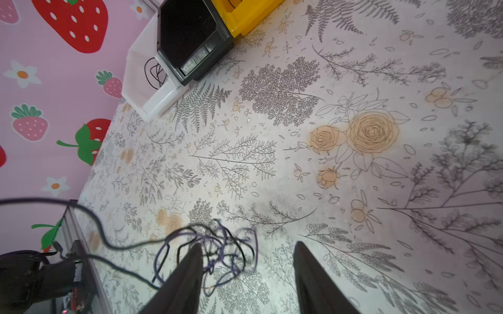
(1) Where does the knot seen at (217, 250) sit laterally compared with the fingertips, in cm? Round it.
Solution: left 4 centimetres
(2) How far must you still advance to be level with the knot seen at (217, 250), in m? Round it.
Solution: 0.08 metres
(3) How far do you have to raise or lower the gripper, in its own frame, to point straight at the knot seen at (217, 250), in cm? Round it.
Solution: down 11 centimetres
